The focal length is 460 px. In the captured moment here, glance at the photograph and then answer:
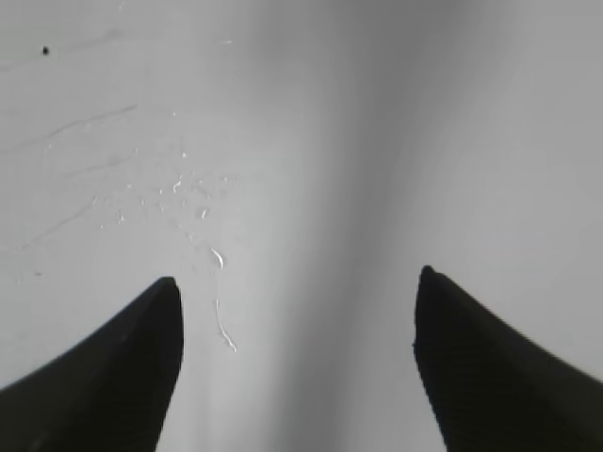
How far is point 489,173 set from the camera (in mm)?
262

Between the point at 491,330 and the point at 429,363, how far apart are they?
2.5cm

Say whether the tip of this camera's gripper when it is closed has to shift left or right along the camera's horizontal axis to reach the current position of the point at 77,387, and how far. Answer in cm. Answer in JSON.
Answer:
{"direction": "left", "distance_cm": 3.3}

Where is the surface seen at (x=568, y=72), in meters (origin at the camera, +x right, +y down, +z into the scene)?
(0.140, -0.072, 0.246)

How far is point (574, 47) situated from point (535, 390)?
230mm

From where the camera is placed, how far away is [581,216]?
26.9 centimetres

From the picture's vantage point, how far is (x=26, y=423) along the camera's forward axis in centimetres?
6.1

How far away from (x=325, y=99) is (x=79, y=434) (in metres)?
0.210

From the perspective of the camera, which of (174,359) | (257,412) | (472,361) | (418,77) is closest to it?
(472,361)

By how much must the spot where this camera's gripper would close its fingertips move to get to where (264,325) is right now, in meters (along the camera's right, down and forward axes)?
(-0.023, 0.047, 0.168)

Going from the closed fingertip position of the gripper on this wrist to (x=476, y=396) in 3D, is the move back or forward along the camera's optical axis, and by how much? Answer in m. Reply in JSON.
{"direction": "back", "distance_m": 0.033}

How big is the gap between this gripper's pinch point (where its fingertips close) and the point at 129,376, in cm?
4.7

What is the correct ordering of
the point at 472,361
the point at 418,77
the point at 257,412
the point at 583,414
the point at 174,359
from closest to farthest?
the point at 583,414
the point at 472,361
the point at 174,359
the point at 418,77
the point at 257,412

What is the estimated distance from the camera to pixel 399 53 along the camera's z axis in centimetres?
24.3

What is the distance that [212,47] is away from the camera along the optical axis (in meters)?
0.242

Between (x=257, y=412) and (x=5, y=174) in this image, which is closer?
(x=5, y=174)

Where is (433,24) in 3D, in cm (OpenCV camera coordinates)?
(6.7, -9.4, 23.9)

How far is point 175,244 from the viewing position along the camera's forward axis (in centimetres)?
27.3

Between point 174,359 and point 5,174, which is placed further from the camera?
point 5,174

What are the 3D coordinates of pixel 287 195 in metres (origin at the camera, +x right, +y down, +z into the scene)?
(-0.009, -0.008, 0.265)

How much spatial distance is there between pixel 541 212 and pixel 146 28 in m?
0.239

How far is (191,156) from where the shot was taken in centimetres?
25.8

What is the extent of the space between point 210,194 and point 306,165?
2.27 inches

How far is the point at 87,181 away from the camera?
26.2cm

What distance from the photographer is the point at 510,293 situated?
0.929 ft

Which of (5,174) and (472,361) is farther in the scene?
(5,174)

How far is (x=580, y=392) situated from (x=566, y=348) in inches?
10.34
